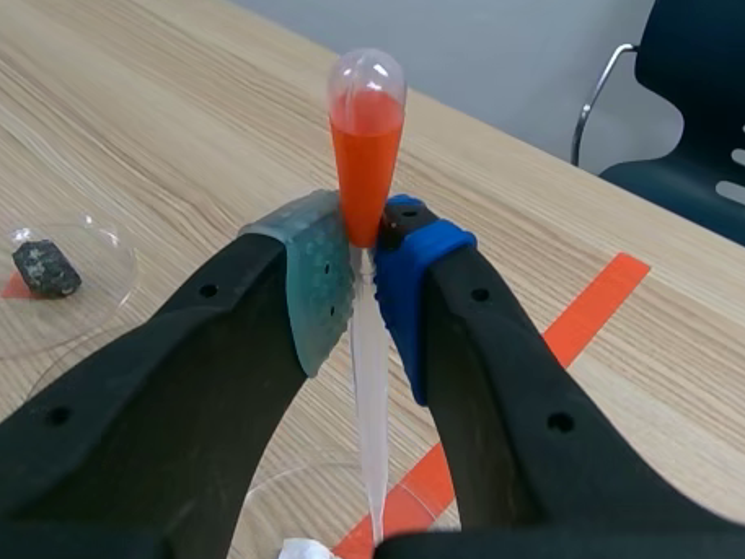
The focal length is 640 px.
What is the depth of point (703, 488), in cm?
25.5
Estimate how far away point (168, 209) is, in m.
0.362
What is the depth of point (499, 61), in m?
1.016
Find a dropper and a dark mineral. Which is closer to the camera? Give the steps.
Dropper: pixel (365, 85), depth ≈ 9.5 cm
Dark mineral: pixel (46, 269), depth ≈ 29.4 cm
Comparison: 9.5 < 29.4
Answer: dropper
